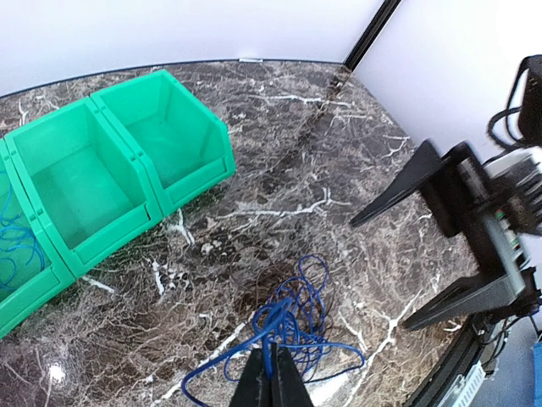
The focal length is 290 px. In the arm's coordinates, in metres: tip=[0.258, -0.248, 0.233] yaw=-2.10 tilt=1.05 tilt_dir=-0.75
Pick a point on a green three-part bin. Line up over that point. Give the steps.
Green three-part bin: pixel (93, 173)
Where the gripper would land: (193, 367)
Error right in the image ≈ -0.160 m
Error up in the image ≈ 0.216 m
Image right, in the arm's axes = (cos(yaw), sin(yaw)) = (cos(-2.10), sin(-2.10)) = (-0.505, -0.863)
Image up, in the arm's axes = (-sin(yaw), cos(yaw)) = (0.863, -0.505)
Move = error right · image right + error up · image up = -0.160 · (-0.505, -0.863) + 0.216 · (0.863, -0.505) = (0.267, 0.029) m
Target = tip + move = (0.258, -0.248) + (0.267, 0.029) = (0.525, -0.219) m
Length of the move = √(0.267² + 0.029²) = 0.269 m
Lined up before the move (within 0.02 m)? 0.269 ≥ 0.02, so no
